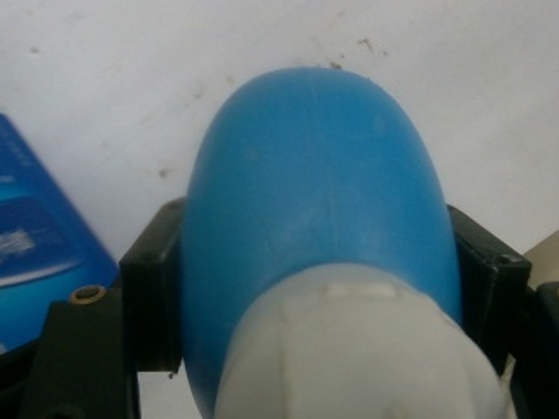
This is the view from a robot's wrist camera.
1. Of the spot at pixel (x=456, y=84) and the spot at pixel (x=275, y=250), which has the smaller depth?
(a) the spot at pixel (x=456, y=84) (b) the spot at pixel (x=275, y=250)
b
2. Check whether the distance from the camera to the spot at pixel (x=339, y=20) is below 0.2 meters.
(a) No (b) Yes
a
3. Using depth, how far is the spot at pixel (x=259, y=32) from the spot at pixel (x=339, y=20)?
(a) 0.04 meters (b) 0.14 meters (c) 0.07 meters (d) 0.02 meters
c
